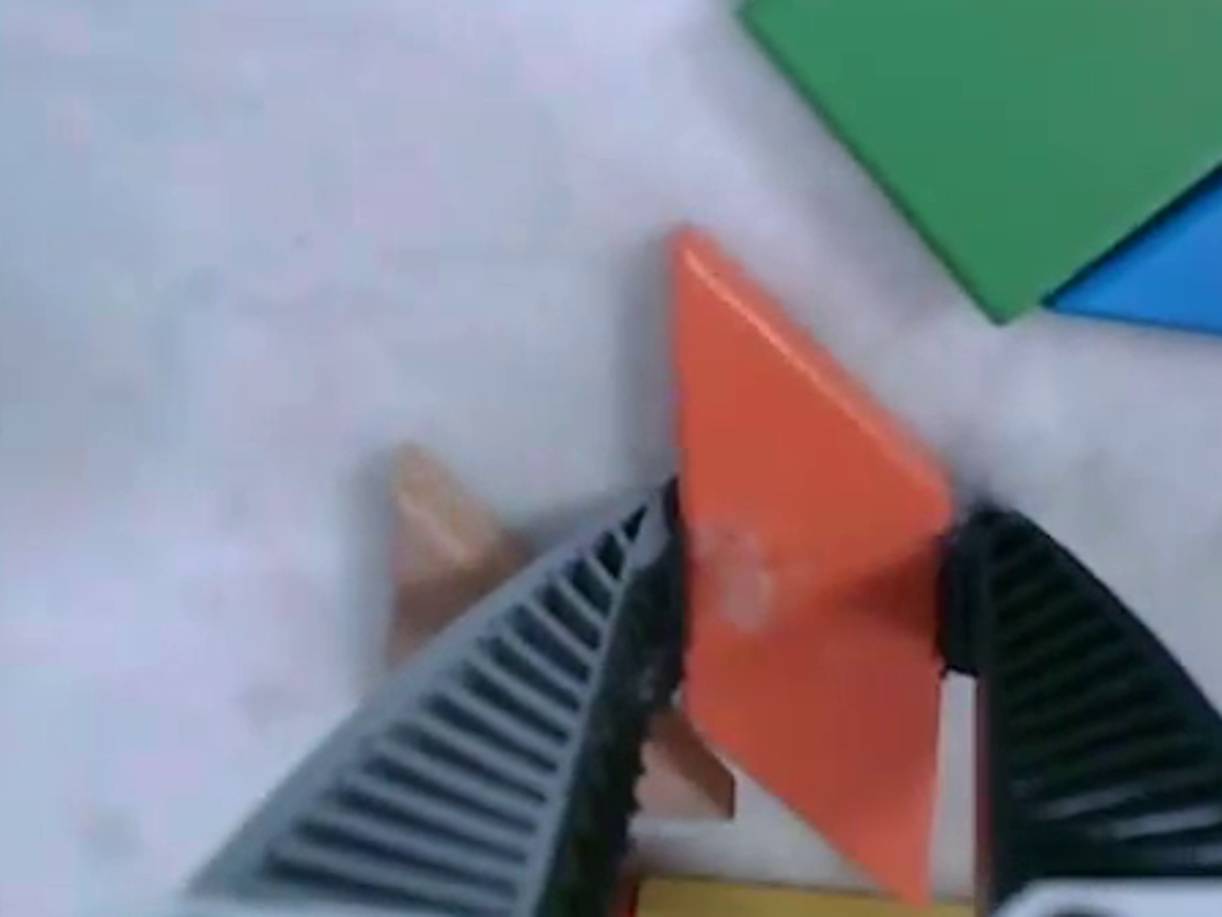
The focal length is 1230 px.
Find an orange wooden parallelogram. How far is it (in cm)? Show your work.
Position in the image: (776, 386)
Opposite edges: (690, 571), (936, 560)
Span in the image = √((936 − 690)² + (571 − 560)²) = 246 px
Real span ≈ 2.3 cm
Distance = focal length × real span / span in the image = 1230 × 2.3 / 246 = 11.5 cm
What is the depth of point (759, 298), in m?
0.111
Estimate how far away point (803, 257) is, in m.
0.113
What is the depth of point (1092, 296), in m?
0.107
